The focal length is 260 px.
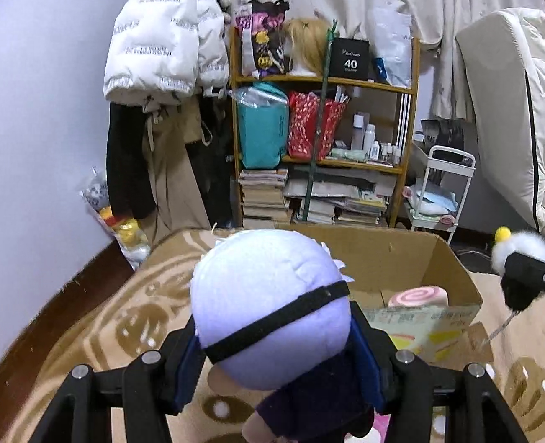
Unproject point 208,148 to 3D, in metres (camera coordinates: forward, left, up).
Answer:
(1.091, 0.284, 0.328)

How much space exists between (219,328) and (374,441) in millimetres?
213

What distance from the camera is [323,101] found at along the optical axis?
828 mm

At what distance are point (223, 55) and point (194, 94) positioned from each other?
208mm

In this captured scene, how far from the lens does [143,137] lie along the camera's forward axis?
83.9cm

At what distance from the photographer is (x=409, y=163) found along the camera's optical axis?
0.959 meters

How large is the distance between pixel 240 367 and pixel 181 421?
0.220m

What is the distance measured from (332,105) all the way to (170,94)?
1.870 ft

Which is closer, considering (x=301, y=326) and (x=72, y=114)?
(x=301, y=326)

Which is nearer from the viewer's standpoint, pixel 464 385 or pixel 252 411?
pixel 464 385

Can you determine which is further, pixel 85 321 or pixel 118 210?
pixel 118 210

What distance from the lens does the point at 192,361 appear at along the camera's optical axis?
79 millimetres

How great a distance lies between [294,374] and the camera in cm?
7.7

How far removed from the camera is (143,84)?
54.9cm

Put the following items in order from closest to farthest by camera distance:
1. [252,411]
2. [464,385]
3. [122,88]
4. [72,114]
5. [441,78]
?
[464,385] → [252,411] → [122,88] → [72,114] → [441,78]

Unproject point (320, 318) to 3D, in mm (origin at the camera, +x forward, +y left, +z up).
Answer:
(78, -15, -31)

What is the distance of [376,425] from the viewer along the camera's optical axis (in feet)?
0.555

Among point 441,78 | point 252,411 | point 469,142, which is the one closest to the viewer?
point 252,411

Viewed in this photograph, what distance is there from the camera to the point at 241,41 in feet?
2.578

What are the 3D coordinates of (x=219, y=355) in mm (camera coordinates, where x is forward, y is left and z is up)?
(78, 18, -45)

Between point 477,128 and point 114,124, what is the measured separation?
145.0cm

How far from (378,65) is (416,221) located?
0.608 meters

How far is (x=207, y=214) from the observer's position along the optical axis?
1.162 metres
